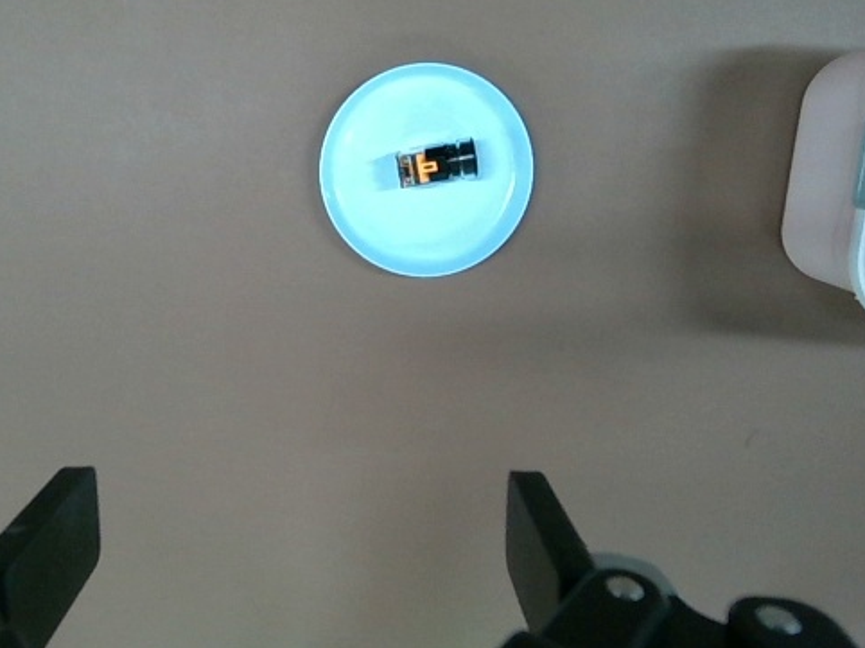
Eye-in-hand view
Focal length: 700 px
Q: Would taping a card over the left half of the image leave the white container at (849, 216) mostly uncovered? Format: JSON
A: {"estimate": "yes"}
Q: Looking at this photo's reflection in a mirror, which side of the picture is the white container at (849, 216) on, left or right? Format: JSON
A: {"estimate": "left"}
